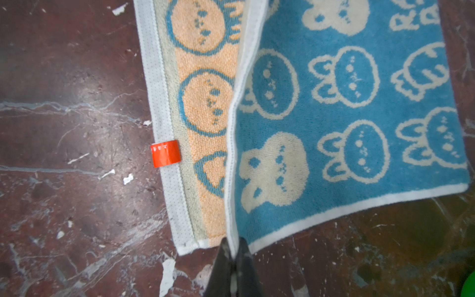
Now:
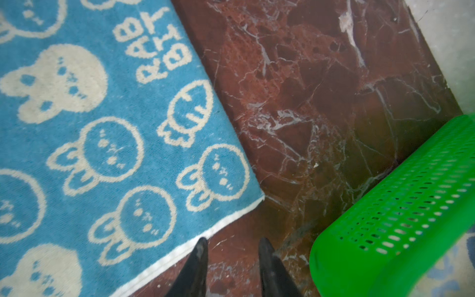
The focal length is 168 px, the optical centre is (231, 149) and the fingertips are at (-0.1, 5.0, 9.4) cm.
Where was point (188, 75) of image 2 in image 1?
[437, 36]
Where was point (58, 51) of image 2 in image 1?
out of view
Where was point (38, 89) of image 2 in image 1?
[320, 2]
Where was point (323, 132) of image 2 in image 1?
out of view
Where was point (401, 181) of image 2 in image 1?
out of view
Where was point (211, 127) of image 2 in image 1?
[447, 89]
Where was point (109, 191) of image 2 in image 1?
[343, 113]
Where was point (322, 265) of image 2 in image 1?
out of view
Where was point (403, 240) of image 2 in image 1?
out of view
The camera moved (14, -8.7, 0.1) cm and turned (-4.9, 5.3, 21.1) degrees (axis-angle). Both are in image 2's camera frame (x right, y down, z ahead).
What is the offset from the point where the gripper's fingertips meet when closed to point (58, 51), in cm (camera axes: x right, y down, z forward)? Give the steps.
In image 1: out of view, so can't triangulate
Depth ≈ 13.2 cm
Right of the camera ≈ -13.7 cm
Down from the camera ≈ -7.3 cm
From the fingertips = (right, down, depth) - fingertips = (-13.7, -7.3, 13.2) - (-0.1, 5.0, 9.4) = (-13.6, -12.3, 3.8) cm
Would closing now pinch that exact spot? no
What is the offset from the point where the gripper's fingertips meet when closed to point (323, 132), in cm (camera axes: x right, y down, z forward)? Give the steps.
In image 1: out of view, so can't triangulate
Depth ≈ 19.4 cm
Right of the camera ≈ 10.7 cm
Down from the camera ≈ -1.8 cm
From the fingertips = (right, down, depth) - fingertips = (10.7, -1.8, 19.4) - (-0.1, 5.0, 9.4) = (10.8, -6.8, 10.0) cm
Would closing now pinch that exact spot? no
